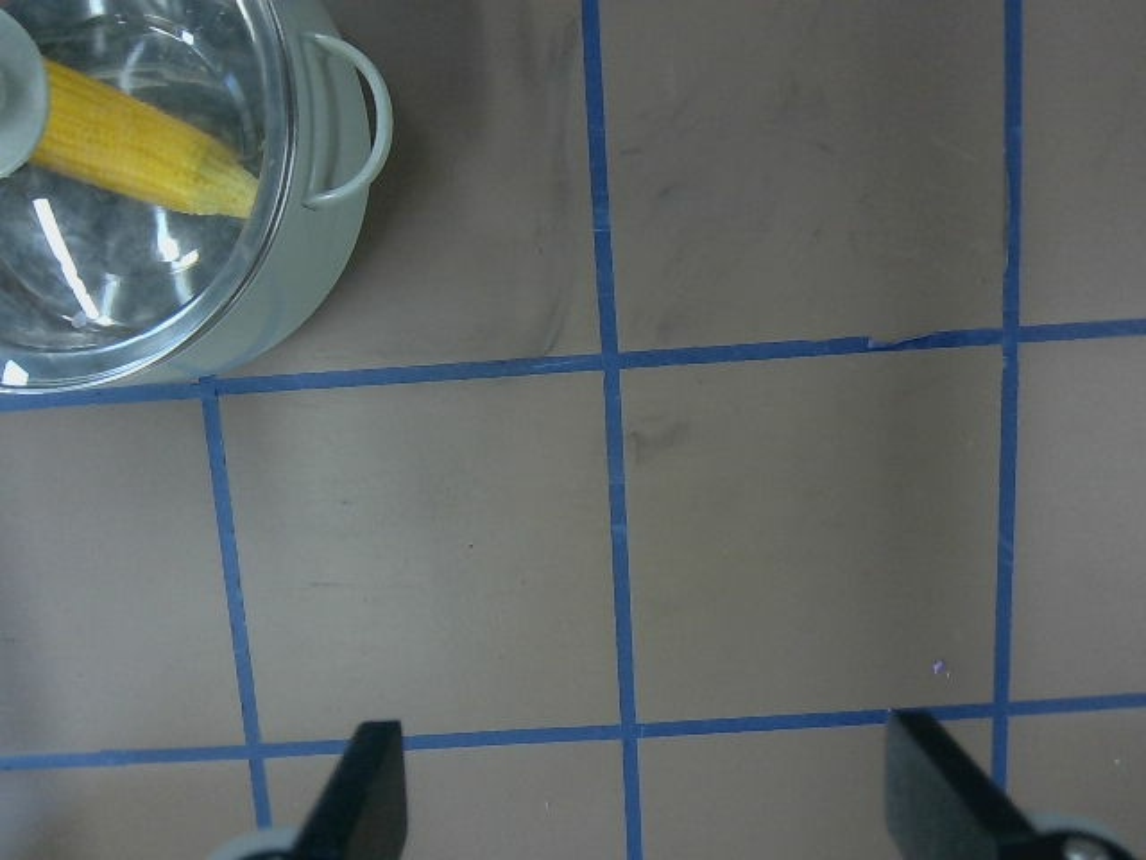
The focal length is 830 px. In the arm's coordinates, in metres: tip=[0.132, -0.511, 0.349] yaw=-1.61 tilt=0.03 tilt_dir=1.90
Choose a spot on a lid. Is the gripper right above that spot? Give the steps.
Lid: pixel (140, 197)
Spot straight below the gripper: (614, 466)
Error right in the picture ≈ -0.237 m
Error up in the picture ≈ 0.152 m
Picture right, in the arm's axes = (cos(yaw), sin(yaw)) = (cos(-1.61), sin(-1.61)) = (-0.039, -0.999)
Picture up, in the arm's axes = (-sin(yaw), cos(yaw)) = (0.999, -0.039)
Move = error right × picture right + error up × picture up = -0.237 × (-0.039, -0.999) + 0.152 × (0.999, -0.039) = (0.161, 0.231) m
Goal = tip + move = (0.132, -0.511) + (0.161, 0.231) = (0.293, -0.280) m
Distance to move = √(0.161² + 0.231²) = 0.282 m
Lined up (within 0.02 m)? 0.282 ≥ 0.02, so no
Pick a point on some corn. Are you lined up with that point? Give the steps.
Corn: pixel (104, 138)
Spot straight below the gripper: (614, 466)
Error right in the picture ≈ -0.245 m
Error up in the picture ≈ 0.179 m
Picture right, in the arm's axes = (cos(yaw), sin(yaw)) = (cos(-1.61), sin(-1.61)) = (-0.039, -0.999)
Picture up, in the arm's axes = (-sin(yaw), cos(yaw)) = (0.999, -0.039)
Move = error right × picture right + error up × picture up = -0.245 × (-0.039, -0.999) + 0.179 × (0.999, -0.039) = (0.188, 0.238) m
Goal = tip + move = (0.132, -0.511) + (0.188, 0.238) = (0.320, -0.273) m
Distance to move = √(0.188² + 0.238²) = 0.303 m
Lined up (within 0.02 m)? 0.303 ≥ 0.02, so no
